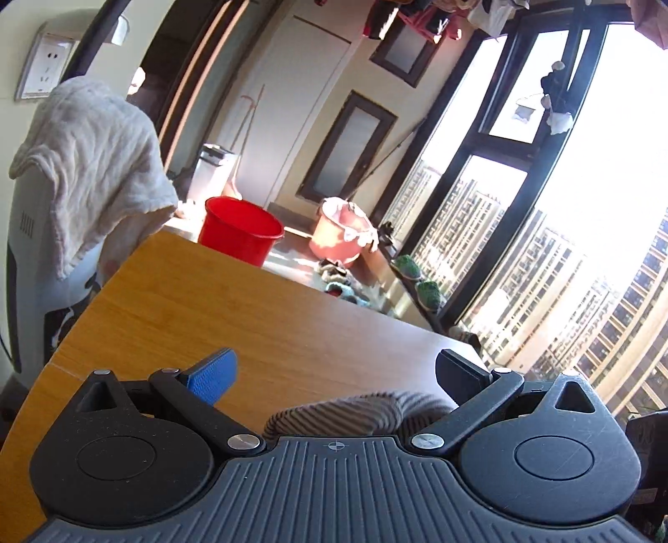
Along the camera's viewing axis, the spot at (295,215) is 252 cm out.
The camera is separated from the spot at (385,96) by 219 cm.
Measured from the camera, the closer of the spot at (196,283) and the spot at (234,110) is the spot at (196,283).
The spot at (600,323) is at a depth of 85 cm.
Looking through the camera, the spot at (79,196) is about 20 cm away.
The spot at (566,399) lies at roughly 7 cm from the camera.
